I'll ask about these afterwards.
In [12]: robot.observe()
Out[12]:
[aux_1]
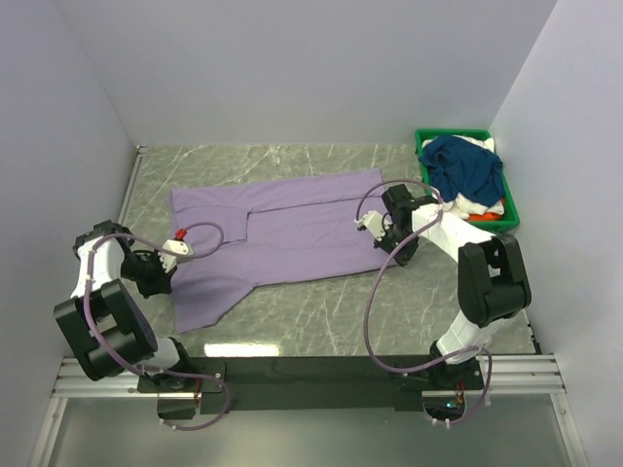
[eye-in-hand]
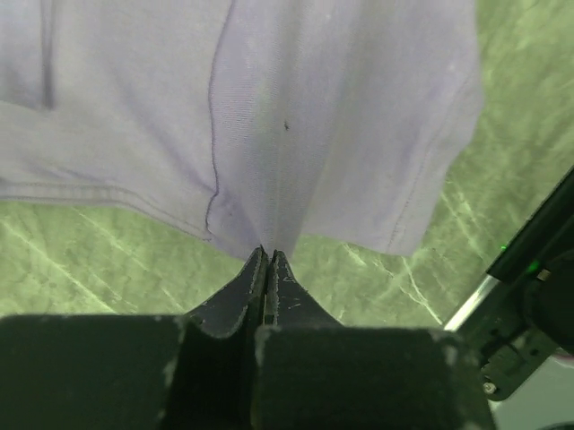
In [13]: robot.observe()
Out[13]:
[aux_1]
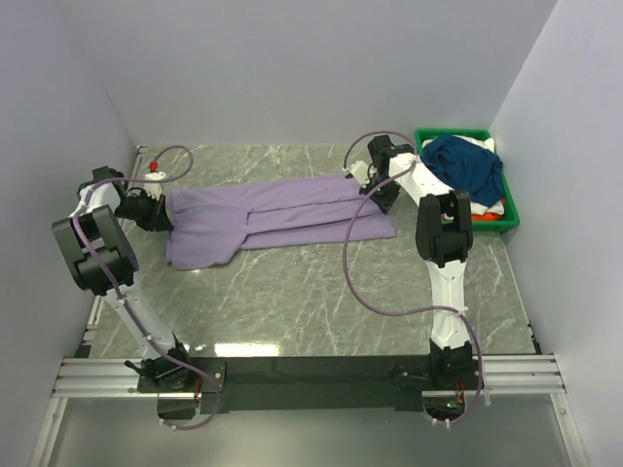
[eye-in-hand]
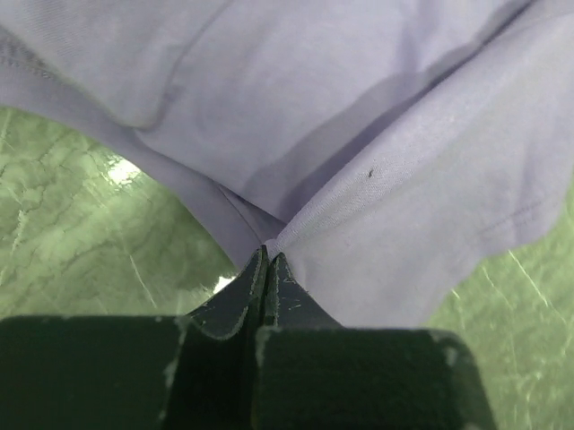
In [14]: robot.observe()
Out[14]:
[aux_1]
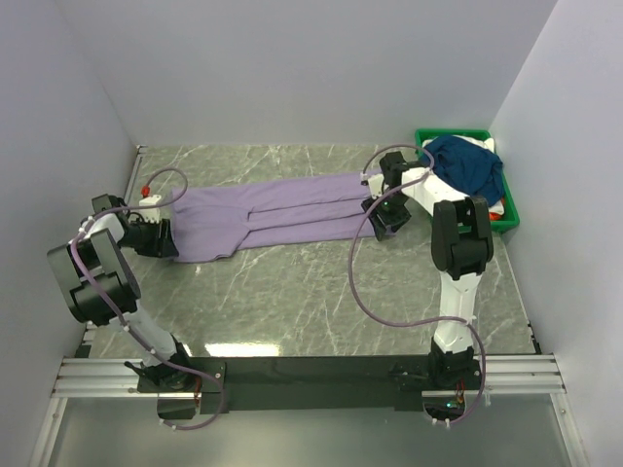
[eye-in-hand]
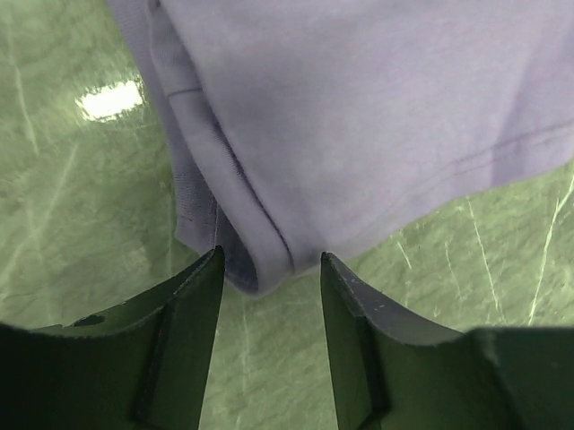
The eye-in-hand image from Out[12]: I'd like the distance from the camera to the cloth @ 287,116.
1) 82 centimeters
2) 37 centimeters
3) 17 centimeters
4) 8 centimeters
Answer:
3) 17 centimeters
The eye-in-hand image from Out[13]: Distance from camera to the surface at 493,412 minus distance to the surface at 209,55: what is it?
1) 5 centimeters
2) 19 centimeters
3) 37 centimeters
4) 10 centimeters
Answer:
4) 10 centimeters
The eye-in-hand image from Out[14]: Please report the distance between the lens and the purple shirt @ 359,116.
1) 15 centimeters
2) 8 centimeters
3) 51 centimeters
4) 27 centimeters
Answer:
1) 15 centimeters
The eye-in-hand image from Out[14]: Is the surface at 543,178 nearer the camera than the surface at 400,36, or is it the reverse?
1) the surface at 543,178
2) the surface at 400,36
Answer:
2) the surface at 400,36
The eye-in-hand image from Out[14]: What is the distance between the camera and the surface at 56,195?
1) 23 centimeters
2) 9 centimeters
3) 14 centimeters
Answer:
3) 14 centimeters
